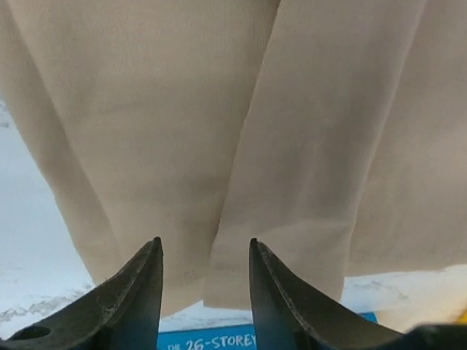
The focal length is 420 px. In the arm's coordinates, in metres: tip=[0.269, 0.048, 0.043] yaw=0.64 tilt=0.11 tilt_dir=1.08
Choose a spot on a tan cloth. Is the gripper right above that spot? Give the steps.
Tan cloth: pixel (356, 119)
Spot straight below the gripper: (197, 188)
Gap right in the image: about 0.054 m
Gap up in the image: about 0.037 m
Image right, in the arm's axes = (cos(yaw), sin(yaw)) = (cos(0.64), sin(0.64)) = (0.802, 0.597)
Image up, in the arm's axes = (-sin(yaw), cos(yaw)) = (-0.597, 0.802)
Move = gap right * image right + gap up * image up = 0.054 * (0.802, 0.597) + 0.037 * (-0.597, 0.802) = (0.021, 0.062) m
New position = tip + move = (0.269, 0.048) + (0.021, 0.062) = (0.290, 0.110) m
Distance to move = sqrt(0.021^2 + 0.062^2) = 0.065 m
Lined up (within 0.02 m)? 0.065 >= 0.02, so no
